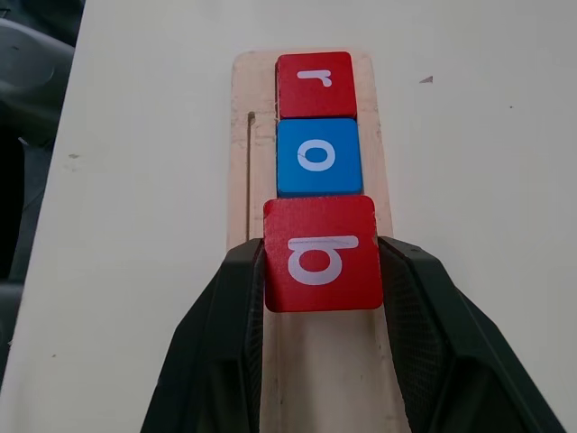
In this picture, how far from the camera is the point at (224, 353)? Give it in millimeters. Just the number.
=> 61
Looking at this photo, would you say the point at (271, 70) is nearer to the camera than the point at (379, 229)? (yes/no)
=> No.
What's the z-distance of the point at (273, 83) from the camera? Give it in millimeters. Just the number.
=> 150
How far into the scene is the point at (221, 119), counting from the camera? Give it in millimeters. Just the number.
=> 153
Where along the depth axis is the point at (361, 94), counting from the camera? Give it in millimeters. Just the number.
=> 149
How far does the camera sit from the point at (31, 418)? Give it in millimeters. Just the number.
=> 121
